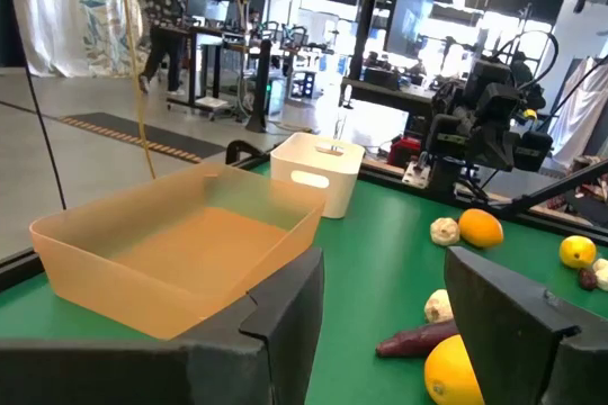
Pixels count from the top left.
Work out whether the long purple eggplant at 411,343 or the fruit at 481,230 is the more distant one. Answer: The fruit lies farther out.
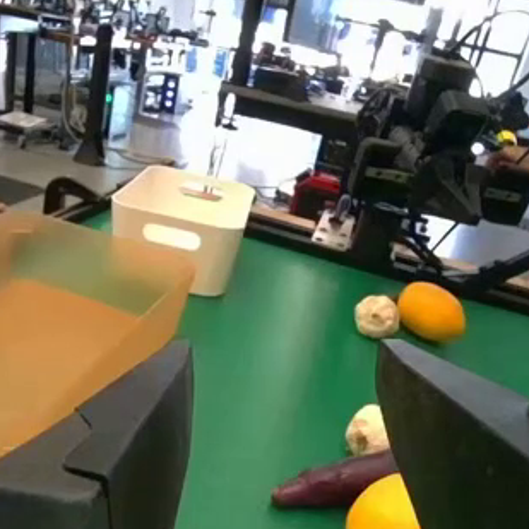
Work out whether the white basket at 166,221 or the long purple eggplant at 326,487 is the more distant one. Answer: The white basket lies farther out.
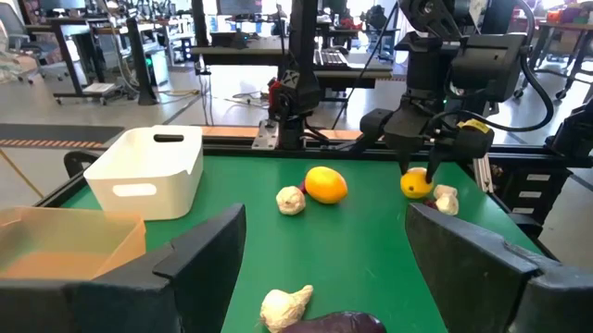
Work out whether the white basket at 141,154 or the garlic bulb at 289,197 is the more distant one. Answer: The white basket lies farther out.
